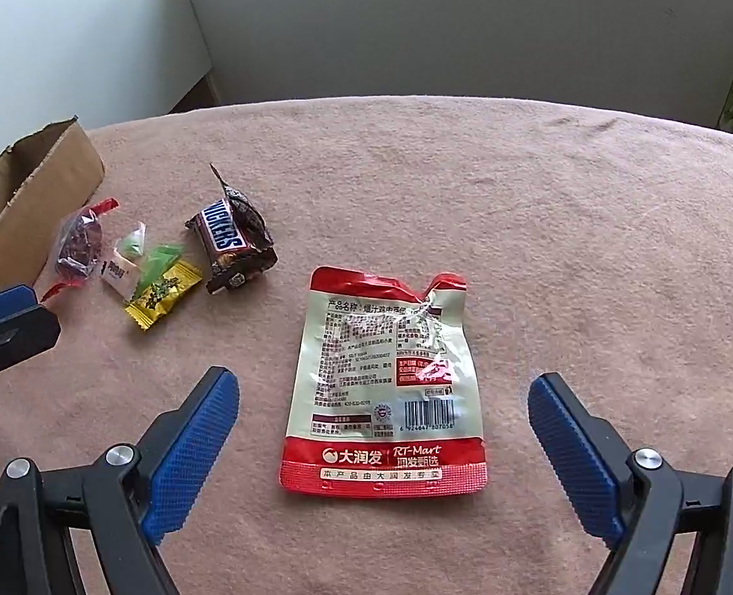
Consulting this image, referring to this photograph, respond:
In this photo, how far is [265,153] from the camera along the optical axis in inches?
10.61

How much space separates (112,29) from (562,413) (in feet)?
2.43

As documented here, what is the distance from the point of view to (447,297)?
17.3 cm

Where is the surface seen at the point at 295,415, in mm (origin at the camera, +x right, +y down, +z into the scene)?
(-29, 48, 156)

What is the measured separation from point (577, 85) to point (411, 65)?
325mm

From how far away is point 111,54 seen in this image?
45.8 cm

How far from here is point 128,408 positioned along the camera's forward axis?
0.567 feet

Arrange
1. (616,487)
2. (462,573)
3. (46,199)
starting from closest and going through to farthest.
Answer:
1. (616,487)
2. (462,573)
3. (46,199)

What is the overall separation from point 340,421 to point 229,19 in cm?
80.0

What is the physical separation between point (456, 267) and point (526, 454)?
0.10 metres

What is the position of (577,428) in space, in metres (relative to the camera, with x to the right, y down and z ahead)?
(0.050, 0.033, 0.083)

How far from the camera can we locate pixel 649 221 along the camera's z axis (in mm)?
187

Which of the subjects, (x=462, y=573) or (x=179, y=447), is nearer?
(x=179, y=447)

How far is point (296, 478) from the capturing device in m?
0.14

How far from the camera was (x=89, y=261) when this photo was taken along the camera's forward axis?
0.23 meters

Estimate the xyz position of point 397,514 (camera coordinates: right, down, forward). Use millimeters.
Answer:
(11, 82, 134)

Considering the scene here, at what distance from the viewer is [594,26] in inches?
19.33

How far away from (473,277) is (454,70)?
0.62 m

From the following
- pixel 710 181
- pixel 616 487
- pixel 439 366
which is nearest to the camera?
pixel 616 487

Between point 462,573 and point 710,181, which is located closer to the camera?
point 462,573

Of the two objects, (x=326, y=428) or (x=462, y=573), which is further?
(x=326, y=428)

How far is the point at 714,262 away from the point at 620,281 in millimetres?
73

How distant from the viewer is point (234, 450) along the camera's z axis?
15.7 centimetres
